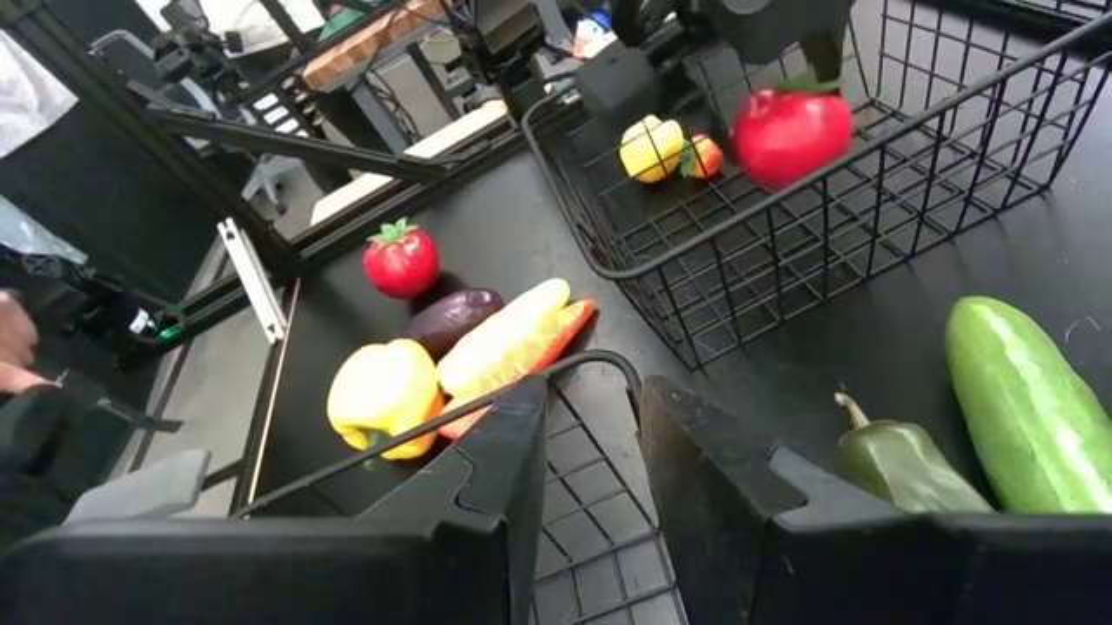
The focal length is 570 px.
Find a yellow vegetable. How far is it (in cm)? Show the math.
Location: (650, 148)
Opposite edges: (623, 142), (678, 156)
Apparent size = √((678 - 623)² + (156 - 142)²) = 57 px
True size ≈ 4.8 cm
Distance = focal length · true size / apparent size = 570 · 4.8 / 57 = 48.0 cm
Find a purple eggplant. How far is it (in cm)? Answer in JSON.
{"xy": [461, 311], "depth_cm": 44.3}
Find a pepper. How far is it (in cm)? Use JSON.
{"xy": [893, 460], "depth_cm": 23.9}
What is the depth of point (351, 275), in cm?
64.8
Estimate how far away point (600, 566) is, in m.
0.303
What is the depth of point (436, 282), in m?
0.555
